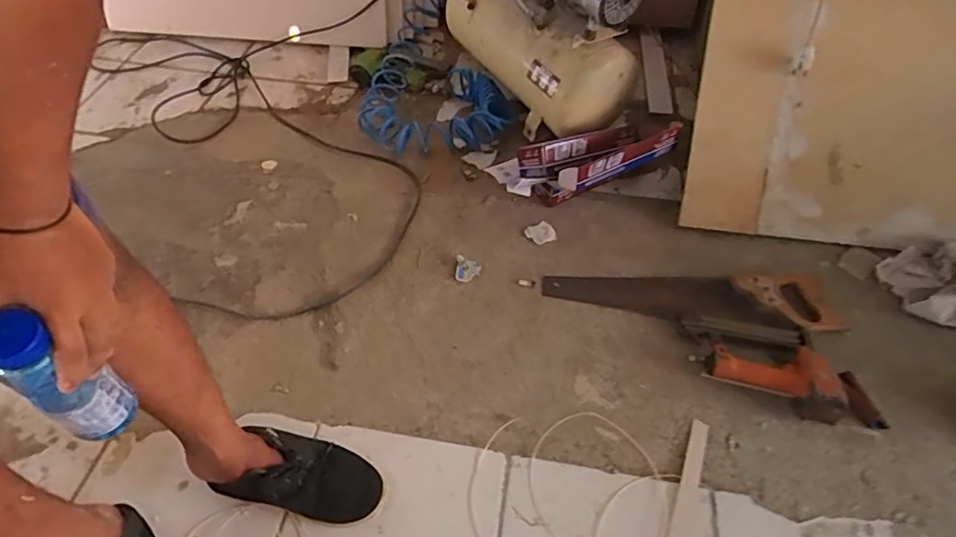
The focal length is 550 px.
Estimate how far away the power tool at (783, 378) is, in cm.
95.1
